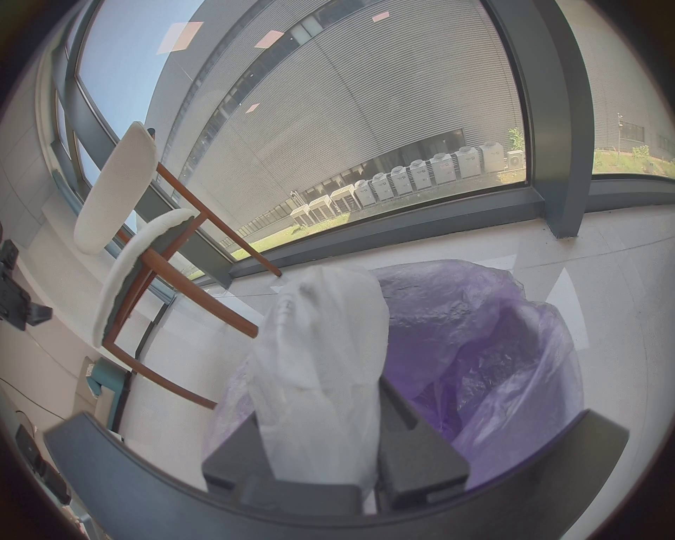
Would you say the surface at (x=171, y=224) is behind the surface at (x=279, y=241), depth-wise, from the camera's view? (yes/no) No
how much further is the surface at (x=282, y=251) than the surface at (x=368, y=229) from the cam
No need to be exact. Tell me briefly. By about 24 cm.
Please tell me the depth of the surface at (x=320, y=134) as seen from the camera. No need to be exact. Tell me briefly. Close to 42 cm.
Estimate how far the surface at (x=368, y=229) lies from the surface at (x=203, y=236) in the physical scene. No need to be exact. Tell me briefly. My estimate is 96 cm.
the camera and the surface at (x=203, y=236) less than 50 cm apart? (yes/no) No
Give me the range from the camera to the surface at (x=187, y=384). No need to be exact. Tell me briefly. Around 64 cm.
Between the surface at (x=282, y=251) and the surface at (x=320, y=134), what's the distance? No need to be exact. Tell me briefly. That's roughly 49 cm.
